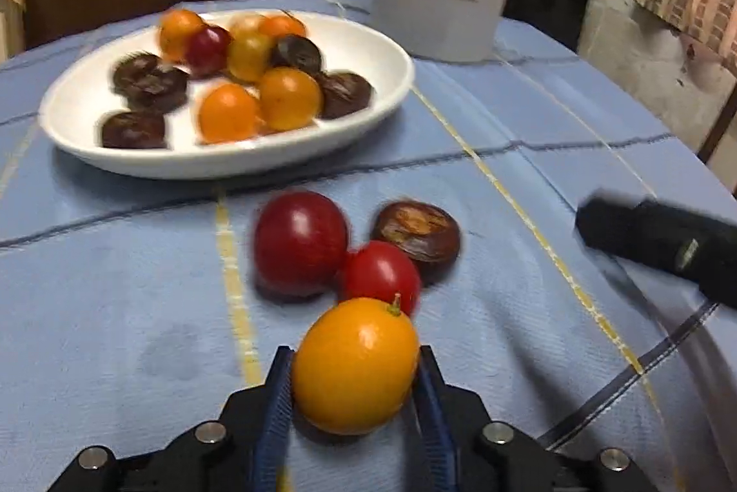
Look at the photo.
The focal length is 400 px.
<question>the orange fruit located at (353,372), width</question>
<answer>The breadth of the orange fruit located at (353,372) is about 1.3 in.</answer>
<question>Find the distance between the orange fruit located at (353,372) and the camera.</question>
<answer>Measured from the camera, the orange fruit located at (353,372) is 4.0 in away.</answer>
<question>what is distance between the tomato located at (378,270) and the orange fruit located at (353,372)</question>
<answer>The direct distance between the tomato located at (378,270) and the orange fruit located at (353,372) works out to 1.8 in.</answer>
